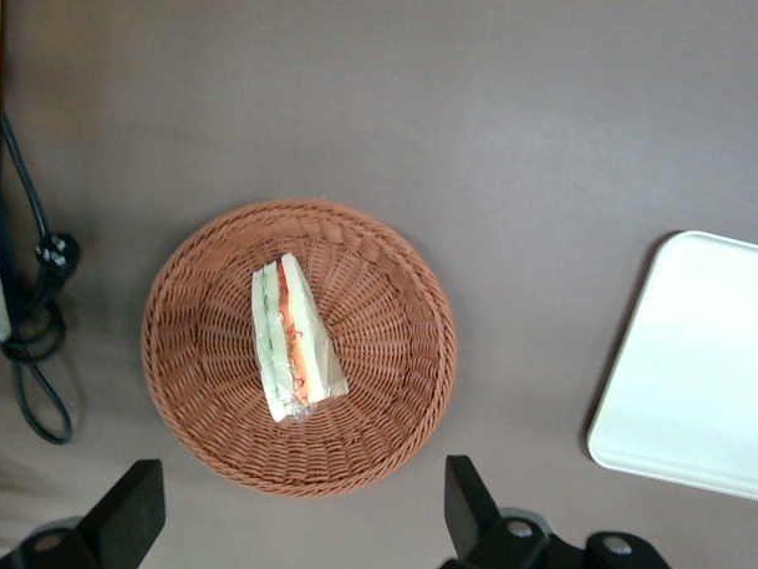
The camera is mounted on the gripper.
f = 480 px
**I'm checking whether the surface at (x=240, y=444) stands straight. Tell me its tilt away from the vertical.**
31 deg.

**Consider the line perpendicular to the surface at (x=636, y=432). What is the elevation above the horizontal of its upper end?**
90 deg.

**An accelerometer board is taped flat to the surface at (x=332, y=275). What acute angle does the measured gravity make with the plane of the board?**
83 deg.

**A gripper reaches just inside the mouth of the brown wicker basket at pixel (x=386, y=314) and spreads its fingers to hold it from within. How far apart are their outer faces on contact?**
27.2 centimetres.

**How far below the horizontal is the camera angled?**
78 deg.

